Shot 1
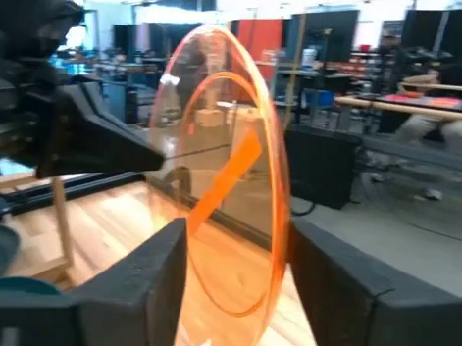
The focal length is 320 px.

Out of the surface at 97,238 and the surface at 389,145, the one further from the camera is the surface at 389,145.
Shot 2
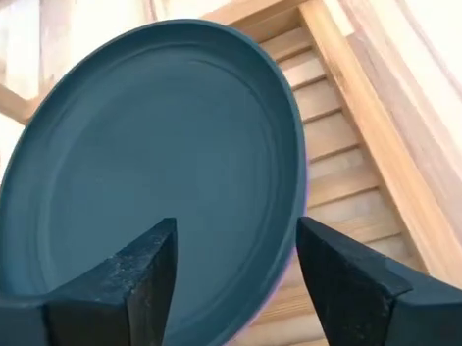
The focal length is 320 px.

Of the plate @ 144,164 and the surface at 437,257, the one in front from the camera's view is the surface at 437,257.
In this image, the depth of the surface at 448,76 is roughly 0.19 m.
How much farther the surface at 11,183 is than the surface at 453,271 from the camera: 0.05 m.
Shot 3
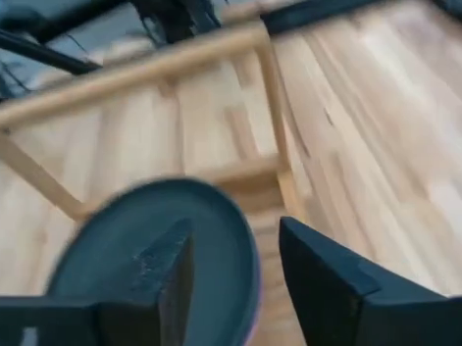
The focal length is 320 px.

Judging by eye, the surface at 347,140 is 0.36 m from the camera.
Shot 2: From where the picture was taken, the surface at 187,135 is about 0.18 m away.
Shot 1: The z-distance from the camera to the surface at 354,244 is 2.17 m.
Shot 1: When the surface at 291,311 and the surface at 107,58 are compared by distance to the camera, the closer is the surface at 291,311.
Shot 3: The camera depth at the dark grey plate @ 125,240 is 0.29 m.
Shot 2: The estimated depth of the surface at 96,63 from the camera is 0.21 m.
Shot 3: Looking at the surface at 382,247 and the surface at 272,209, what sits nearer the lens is the surface at 382,247.
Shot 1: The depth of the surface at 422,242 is 2.26 m.
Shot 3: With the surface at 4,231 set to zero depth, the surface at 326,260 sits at -0.32 m.
